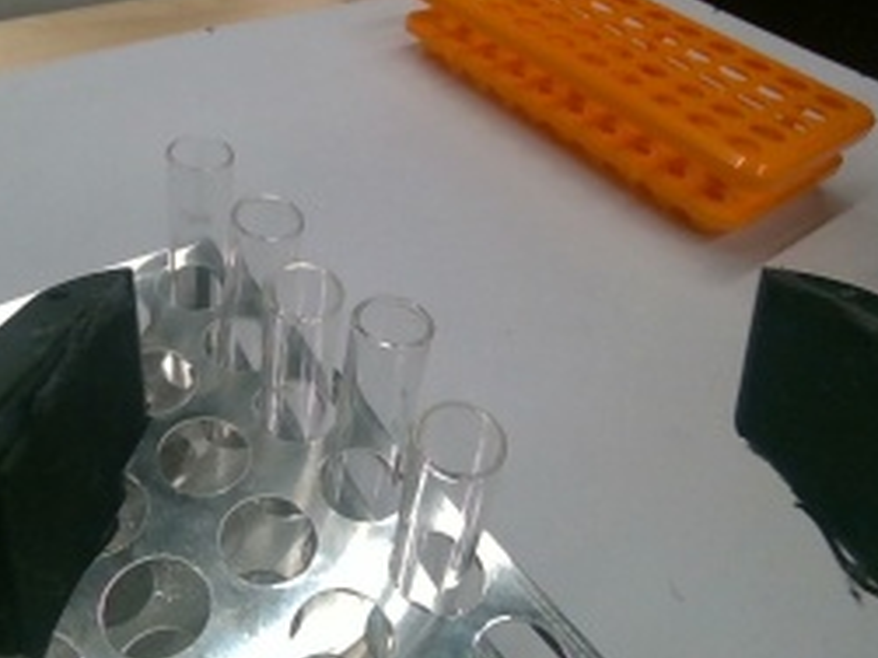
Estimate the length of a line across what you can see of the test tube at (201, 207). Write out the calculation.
Actual size ≈ 4.1 cm
Edge pixels: (201, 138), (201, 306)
Apparent size = 306 - 138 = 168 px
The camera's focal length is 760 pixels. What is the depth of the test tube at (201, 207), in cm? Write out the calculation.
Distance from the camera = focal length × actual size / apparent size = 760 × 4.1 / 168 = 18.5 cm
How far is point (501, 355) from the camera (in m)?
0.29
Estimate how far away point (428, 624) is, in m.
0.14
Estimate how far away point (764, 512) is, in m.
0.25
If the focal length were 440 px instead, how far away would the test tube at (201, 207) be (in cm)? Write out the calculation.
Distance from the camera = focal length × actual size / apparent size = 440 × 4.1 / 168 = 10.7 cm
